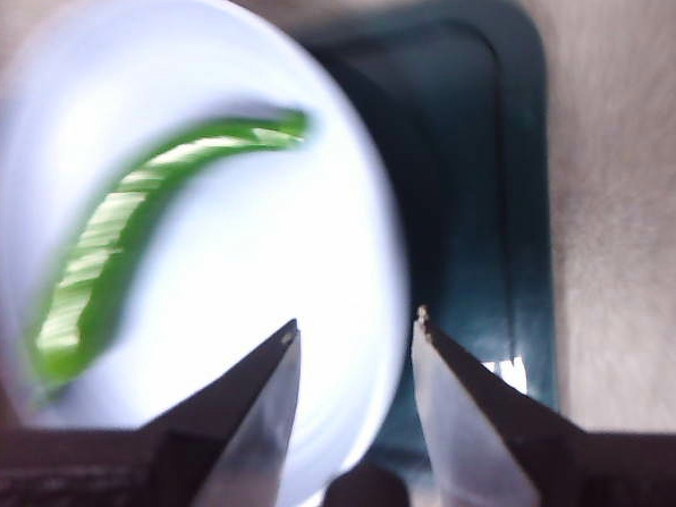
### Looking at this frame, should the TCP go left to align with the dark green tray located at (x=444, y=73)? True or false?
false

### How far are the tips of the gripper jaws from the pepper, in inches? Round it.
6

### How far is the plate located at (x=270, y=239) from where the fingertips are, in inches? Round it.
3

